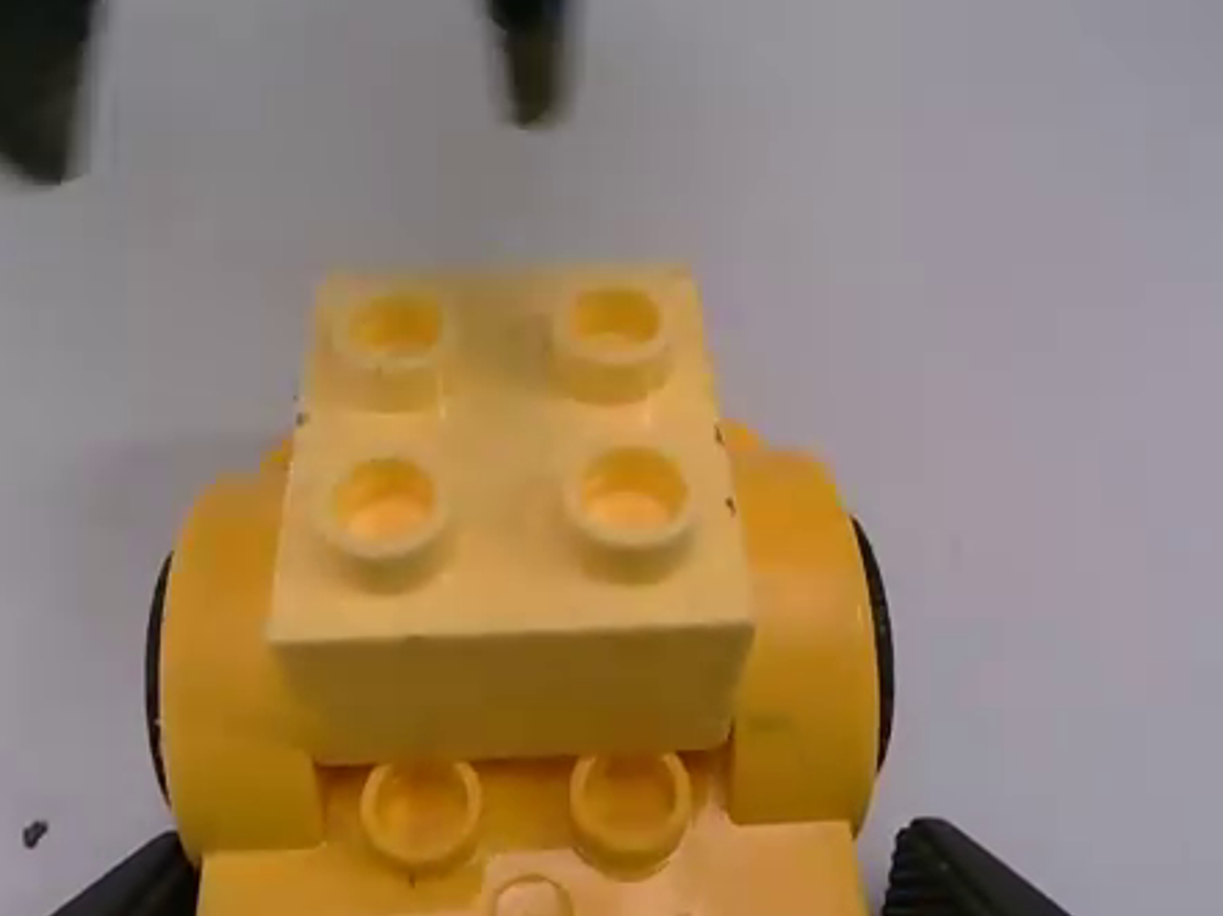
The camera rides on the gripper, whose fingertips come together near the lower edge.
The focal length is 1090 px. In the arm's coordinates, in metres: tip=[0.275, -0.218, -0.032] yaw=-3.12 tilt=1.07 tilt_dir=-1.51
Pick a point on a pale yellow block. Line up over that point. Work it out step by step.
Pale yellow block: at (513, 693)
Where the gripper would land: (555, 887)
Error right in the image ≈ -0.001 m
Error up in the image ≈ 0.006 m
Image right, in the arm's axes = (cos(yaw), sin(yaw)) = (cos(-3.12), sin(-3.12)) = (-1.000, -0.022)
Image up, in the arm's axes = (-sin(yaw), cos(yaw)) = (0.022, -1.000)
Move = error right × image right + error up × image up = -0.001 × (-1.000, -0.022) + 0.006 × (0.022, -1.000) = (0.001, -0.006) m
New position = tip + move = (0.275, -0.218) + (0.001, -0.006) = (0.276, -0.224) m
Length of the move = √(0.001² + (-0.006)²) = 0.006 m
Lined up already (within 0.02 m)? 0.006 < 0.02, so yes
